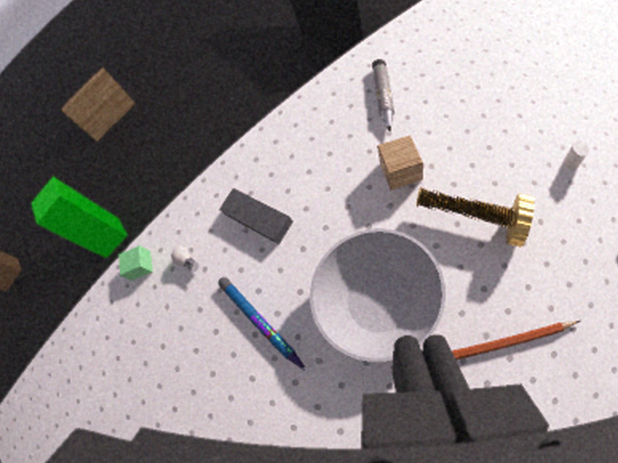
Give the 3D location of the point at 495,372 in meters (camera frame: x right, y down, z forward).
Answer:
(0.161, 0.125, 0.292)

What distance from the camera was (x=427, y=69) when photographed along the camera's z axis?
421mm

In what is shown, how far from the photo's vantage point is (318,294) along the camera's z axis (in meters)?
0.328

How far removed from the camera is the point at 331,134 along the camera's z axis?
41.9 centimetres

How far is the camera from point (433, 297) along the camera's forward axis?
1.013 ft

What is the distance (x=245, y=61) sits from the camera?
73.16 inches

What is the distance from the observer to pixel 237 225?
0.408 m

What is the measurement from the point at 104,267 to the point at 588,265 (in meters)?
1.813

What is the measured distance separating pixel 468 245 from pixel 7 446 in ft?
2.259

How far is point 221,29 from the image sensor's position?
6.662ft

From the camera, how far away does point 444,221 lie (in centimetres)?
35.2

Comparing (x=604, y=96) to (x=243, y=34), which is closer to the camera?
(x=604, y=96)

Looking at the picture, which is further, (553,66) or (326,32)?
(326,32)

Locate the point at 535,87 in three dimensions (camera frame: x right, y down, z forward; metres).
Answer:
(0.266, -0.174, 0.377)

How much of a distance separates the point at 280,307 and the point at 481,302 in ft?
0.619

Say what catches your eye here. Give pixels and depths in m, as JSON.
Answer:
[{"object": "bulb", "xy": [184, 259], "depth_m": 0.391}, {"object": "marker", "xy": [261, 323], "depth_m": 0.351}, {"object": "bolt", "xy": [486, 213], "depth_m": 0.314}, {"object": "bowl", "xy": [376, 292], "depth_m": 0.342}, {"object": "pencil", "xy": [511, 340], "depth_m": 0.290}, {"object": "block", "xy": [401, 162], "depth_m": 0.347}]

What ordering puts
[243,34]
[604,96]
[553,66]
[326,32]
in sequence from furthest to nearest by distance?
[243,34]
[326,32]
[553,66]
[604,96]

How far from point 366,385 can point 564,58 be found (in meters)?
0.460
